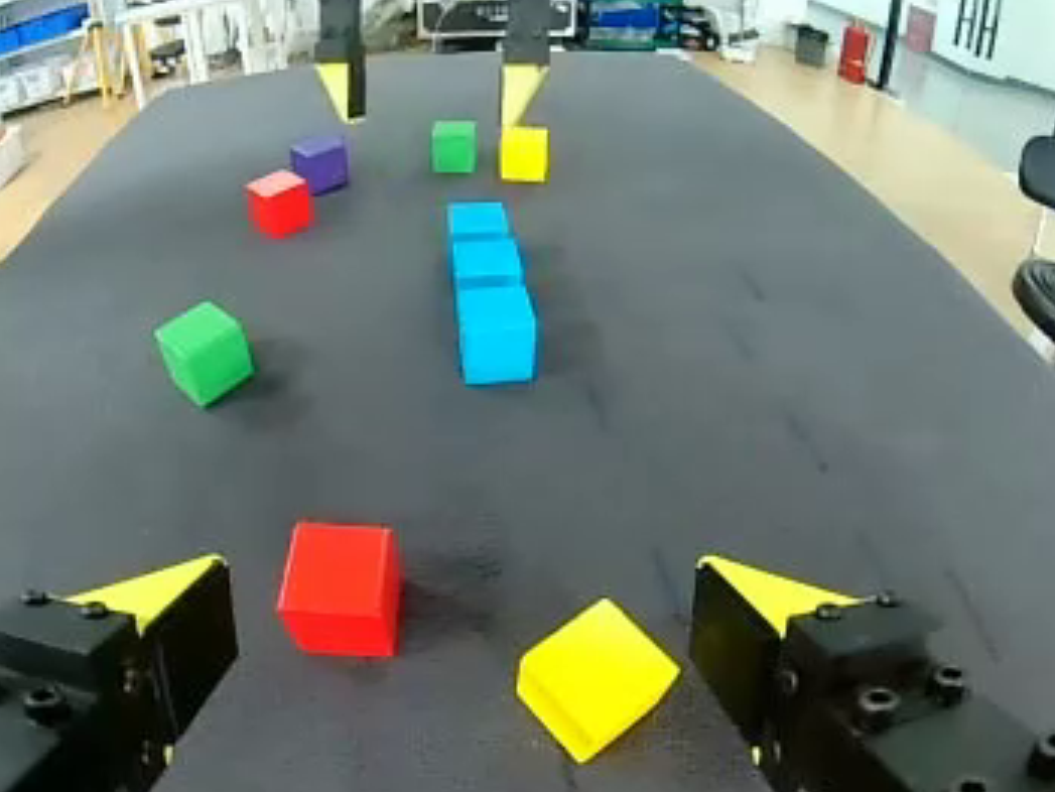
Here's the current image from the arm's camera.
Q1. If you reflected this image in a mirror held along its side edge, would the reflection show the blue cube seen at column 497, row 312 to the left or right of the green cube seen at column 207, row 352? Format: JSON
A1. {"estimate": "left"}

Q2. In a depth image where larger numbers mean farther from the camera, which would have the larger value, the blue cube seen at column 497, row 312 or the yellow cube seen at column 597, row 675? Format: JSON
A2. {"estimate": "the blue cube"}

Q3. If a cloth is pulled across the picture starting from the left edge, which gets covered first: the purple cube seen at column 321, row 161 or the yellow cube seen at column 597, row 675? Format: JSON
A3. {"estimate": "the purple cube"}

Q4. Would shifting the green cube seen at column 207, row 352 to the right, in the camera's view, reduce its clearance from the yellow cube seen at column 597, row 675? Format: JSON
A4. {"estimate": "yes"}

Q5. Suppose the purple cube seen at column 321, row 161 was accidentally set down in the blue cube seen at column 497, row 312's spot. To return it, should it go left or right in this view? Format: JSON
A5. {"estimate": "left"}

